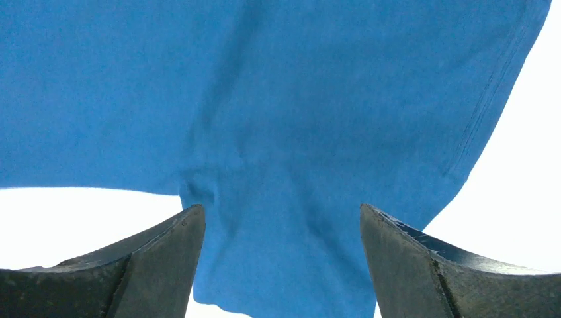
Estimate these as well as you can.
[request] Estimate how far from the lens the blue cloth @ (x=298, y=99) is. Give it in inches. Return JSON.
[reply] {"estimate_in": 8.5}
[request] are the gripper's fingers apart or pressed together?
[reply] they're apart, with a wide gap between them.
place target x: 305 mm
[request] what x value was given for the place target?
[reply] the place target's x value is 305 mm.
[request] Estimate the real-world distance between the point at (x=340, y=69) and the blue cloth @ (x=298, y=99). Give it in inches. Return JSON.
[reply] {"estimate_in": 1.5}
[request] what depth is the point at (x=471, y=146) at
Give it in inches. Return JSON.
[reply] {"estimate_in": 7.9}
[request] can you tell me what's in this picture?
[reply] a blue piece of fabric is spread out on a white surface, with two dark gripper fingers at the bottom of the view.
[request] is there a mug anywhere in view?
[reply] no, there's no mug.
